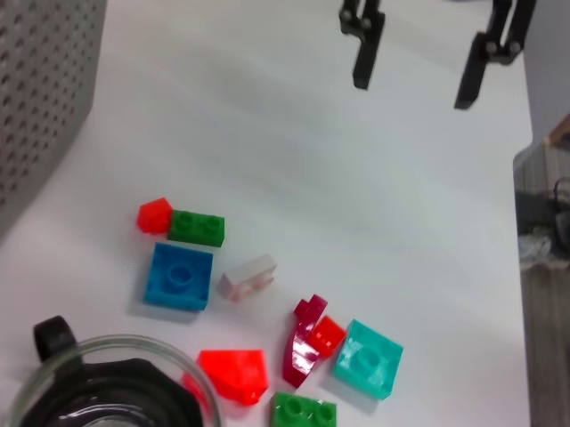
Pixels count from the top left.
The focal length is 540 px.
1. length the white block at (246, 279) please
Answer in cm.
3.5
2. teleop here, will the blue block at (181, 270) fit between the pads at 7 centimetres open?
Yes
